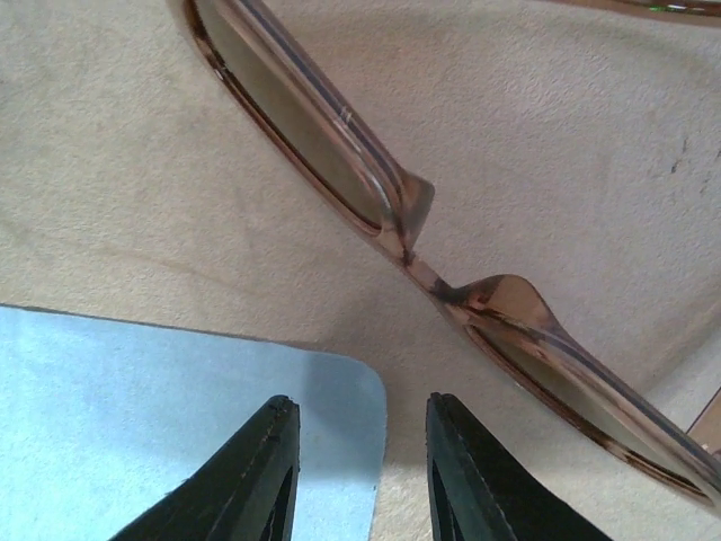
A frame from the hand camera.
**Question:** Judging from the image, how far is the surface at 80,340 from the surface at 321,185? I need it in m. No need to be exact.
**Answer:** 0.07

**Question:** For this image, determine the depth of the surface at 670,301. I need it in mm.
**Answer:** 106

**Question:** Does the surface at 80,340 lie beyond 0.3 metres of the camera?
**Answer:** No

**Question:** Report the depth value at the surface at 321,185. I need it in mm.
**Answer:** 92

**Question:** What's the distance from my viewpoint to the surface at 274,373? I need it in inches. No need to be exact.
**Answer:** 4

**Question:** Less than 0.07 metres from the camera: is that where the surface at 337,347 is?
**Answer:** No

